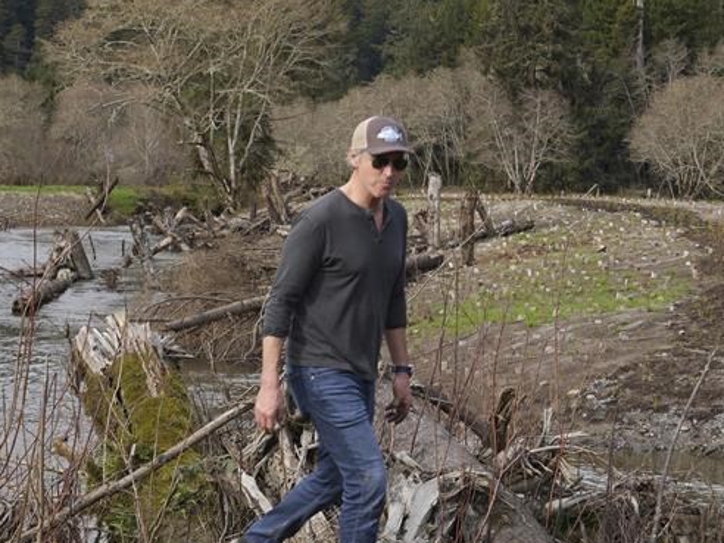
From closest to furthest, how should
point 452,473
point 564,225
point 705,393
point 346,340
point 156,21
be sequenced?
point 346,340 → point 452,473 → point 705,393 → point 564,225 → point 156,21

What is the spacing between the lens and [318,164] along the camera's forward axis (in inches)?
2008

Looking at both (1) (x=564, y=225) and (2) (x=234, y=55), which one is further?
(2) (x=234, y=55)

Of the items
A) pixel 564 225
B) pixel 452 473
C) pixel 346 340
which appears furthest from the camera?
pixel 564 225

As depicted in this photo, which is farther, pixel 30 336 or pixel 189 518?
pixel 189 518

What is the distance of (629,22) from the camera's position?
7890 cm

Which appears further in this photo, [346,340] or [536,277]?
[536,277]

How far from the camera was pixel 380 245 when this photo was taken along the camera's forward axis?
18.1 feet

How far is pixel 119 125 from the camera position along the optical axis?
6107 centimetres

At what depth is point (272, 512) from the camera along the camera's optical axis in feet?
19.7

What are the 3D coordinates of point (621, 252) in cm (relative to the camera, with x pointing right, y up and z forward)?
(459, 33, 2591)

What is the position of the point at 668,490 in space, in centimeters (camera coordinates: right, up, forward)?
(171, -122, 808)

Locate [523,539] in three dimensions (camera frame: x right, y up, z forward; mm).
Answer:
(774, -1285, 6935)

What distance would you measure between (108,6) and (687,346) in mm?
32582

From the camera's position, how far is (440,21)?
8098 centimetres

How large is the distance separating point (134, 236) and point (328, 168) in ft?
60.8

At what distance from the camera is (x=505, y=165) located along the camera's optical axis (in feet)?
197

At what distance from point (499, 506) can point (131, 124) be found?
51967 millimetres

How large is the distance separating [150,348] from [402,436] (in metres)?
1.59

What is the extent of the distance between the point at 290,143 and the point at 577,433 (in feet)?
146

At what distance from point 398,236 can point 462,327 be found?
13.5 m

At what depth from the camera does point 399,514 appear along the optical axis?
668 cm

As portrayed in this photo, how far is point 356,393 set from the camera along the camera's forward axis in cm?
553
